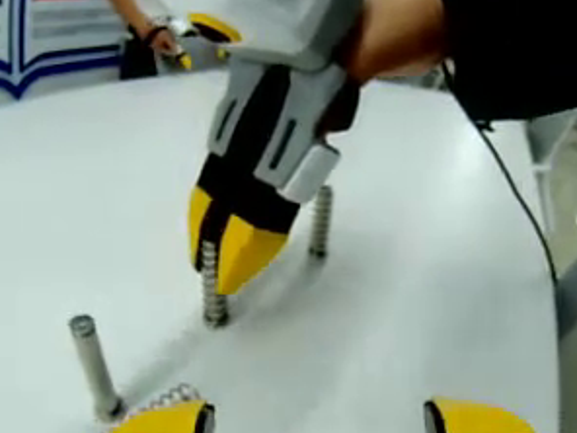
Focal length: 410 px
1. Is distance camera to point [158, 262] smaller than 5.5 inches?
A) Yes
B) No
B
2. point [507, 231] further than 11 inches from cam
A) No
B) Yes
B
3. Say whether point [22, 65] sits closer to the lens than point [164, 252] does.
A) Yes
B) No
B
4. how far away is point [217, 275] from the camera in this shot
A) 8.6 inches
B) 13.4 inches
A
5. Which lies at the greater depth: point [90, 16] or point [156, 88]?
A) point [90, 16]
B) point [156, 88]
A
6. Between point [90, 16] and point [156, 88], how far is it?
A) 60.6 inches
B) 34.5 inches
A
